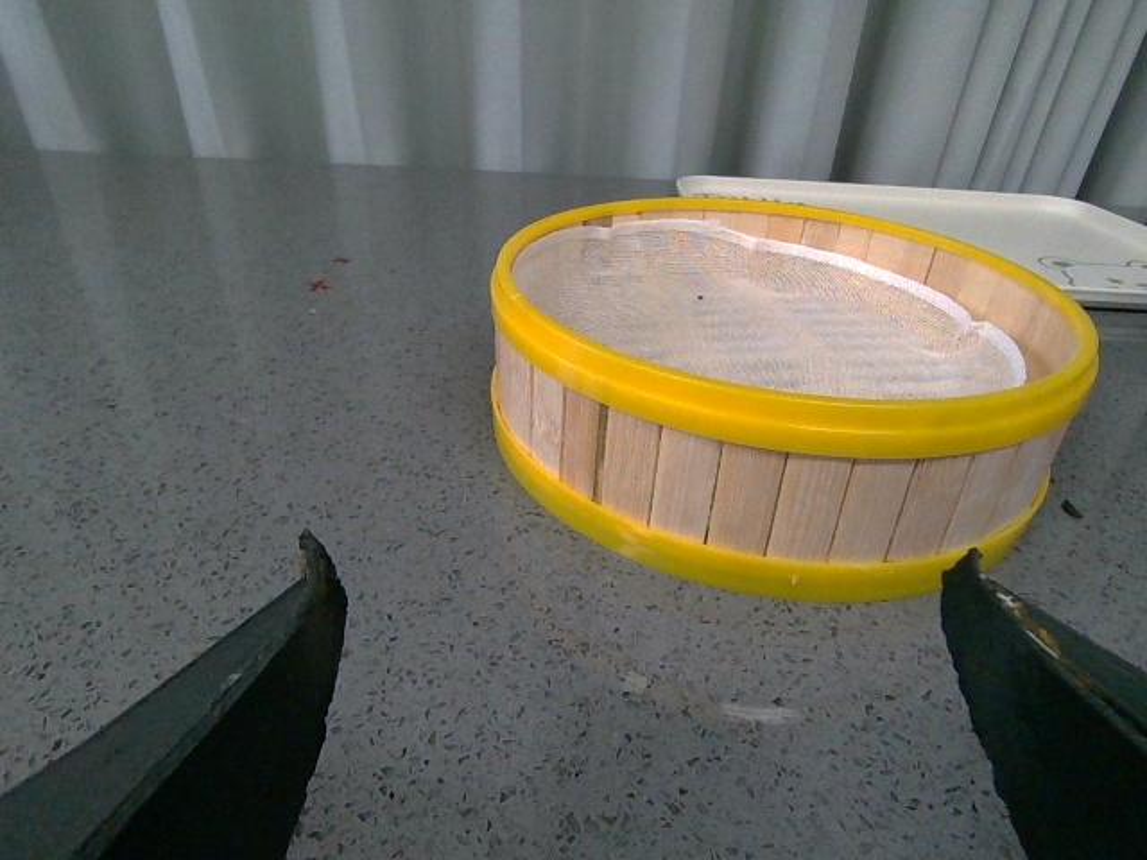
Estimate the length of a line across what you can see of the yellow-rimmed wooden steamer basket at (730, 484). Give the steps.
Actual size ≈ 17.5 cm
Edges: (498, 350), (1056, 447)
Size in the image = √((1056 − 498)² + (447 − 350)²) = 566 px
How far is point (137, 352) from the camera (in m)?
0.33
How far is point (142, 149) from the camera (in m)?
0.72
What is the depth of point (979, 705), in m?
0.09
